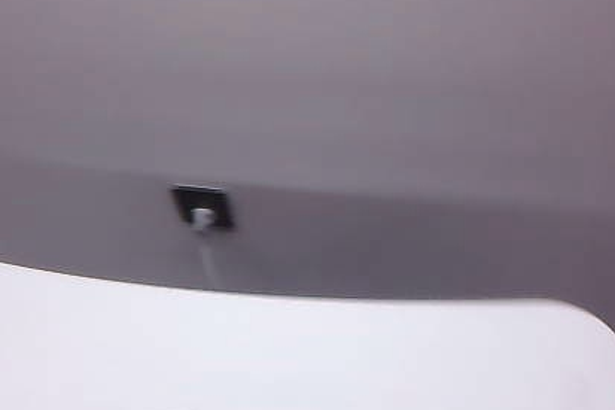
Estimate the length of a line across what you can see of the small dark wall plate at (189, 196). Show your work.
True size ≈ 8.7 cm
Opposite edges: (176, 203), (230, 210)
Apparent size = √((230 − 176)² + (210 − 203)²) = 54 px
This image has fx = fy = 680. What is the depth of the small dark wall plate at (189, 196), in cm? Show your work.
Depth = focal length × true size ÷ apparent size = 680 × 8.7 ÷ 54 = 109.6 cm
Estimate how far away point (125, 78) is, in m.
0.880
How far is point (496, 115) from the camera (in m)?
0.774
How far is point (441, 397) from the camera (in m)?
0.472
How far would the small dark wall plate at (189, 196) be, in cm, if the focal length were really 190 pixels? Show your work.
Depth = focal length × true size ÷ apparent size = 190 × 8.7 ÷ 54 = 30.6 cm
